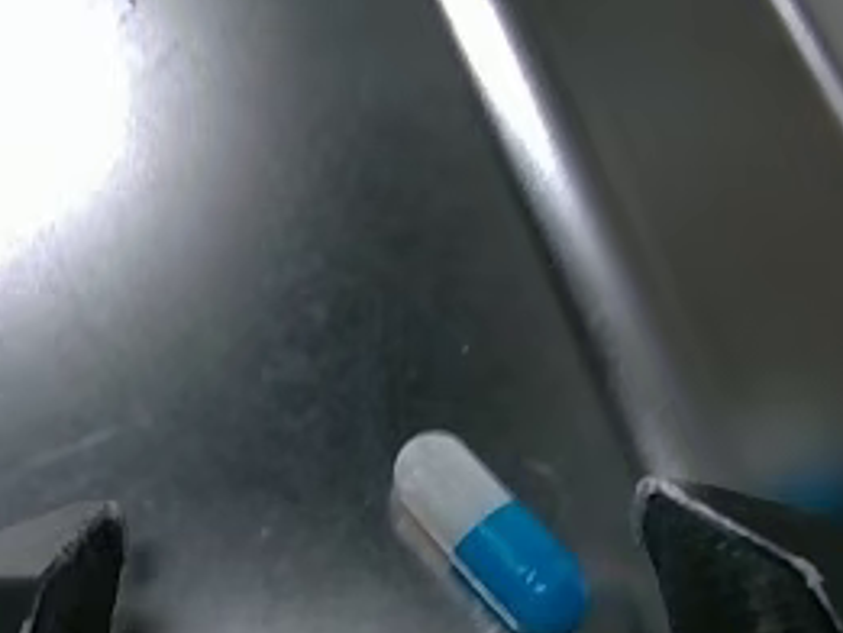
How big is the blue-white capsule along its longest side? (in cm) 2.1 cm
